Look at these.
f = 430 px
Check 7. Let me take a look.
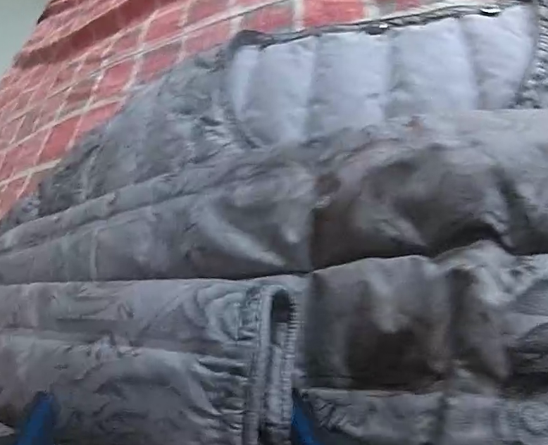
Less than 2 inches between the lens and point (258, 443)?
no
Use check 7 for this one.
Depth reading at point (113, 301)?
5.1 inches
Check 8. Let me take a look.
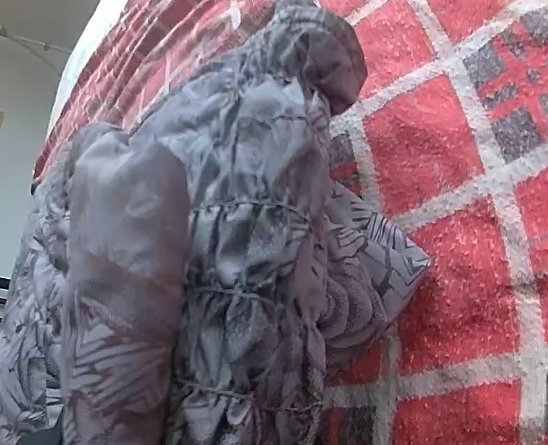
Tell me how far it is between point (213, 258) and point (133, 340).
0.8 inches
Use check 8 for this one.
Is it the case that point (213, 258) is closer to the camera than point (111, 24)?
yes
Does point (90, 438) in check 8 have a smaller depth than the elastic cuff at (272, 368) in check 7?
yes
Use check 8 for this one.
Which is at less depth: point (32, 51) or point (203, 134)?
point (203, 134)
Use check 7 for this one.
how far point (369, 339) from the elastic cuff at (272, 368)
1.1 inches
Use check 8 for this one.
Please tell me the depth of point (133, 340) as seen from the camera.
2.9 inches
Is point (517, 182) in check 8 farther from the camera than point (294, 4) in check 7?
no
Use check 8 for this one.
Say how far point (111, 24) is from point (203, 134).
26.5 inches
